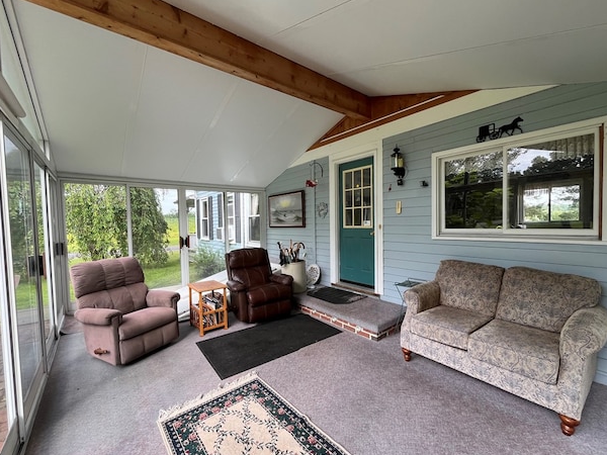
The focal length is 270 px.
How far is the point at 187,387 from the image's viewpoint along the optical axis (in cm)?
232

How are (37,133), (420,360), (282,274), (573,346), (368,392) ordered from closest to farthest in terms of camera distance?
(573,346) < (368,392) < (420,360) < (37,133) < (282,274)

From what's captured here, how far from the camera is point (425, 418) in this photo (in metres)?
1.88

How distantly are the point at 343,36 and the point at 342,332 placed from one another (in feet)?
9.99

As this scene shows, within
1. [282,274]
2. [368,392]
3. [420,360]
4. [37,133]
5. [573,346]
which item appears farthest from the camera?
[282,274]

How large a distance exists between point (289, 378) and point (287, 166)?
13.8 ft

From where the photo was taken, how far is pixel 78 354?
118 inches

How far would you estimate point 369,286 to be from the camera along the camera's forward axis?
14.2 feet

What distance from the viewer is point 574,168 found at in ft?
8.03

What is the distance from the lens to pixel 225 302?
360cm

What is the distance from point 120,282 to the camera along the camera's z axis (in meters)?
3.27

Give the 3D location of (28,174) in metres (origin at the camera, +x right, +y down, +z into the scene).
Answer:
(-2.34, -0.45, 2.40)

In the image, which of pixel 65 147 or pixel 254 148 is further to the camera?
pixel 254 148

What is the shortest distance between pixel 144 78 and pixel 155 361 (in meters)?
2.82

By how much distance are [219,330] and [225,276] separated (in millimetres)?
2002

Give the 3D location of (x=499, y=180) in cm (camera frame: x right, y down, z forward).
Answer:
(214, -51, 293)

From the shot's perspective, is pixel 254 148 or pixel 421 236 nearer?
pixel 421 236

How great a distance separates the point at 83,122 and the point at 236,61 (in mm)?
2029

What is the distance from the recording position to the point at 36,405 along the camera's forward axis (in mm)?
2113

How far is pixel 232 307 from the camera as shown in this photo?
3.91m

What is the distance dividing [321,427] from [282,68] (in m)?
3.10

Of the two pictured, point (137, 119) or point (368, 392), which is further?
point (137, 119)

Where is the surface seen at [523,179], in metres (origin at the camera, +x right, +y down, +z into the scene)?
(2.27, -0.49, 2.75)
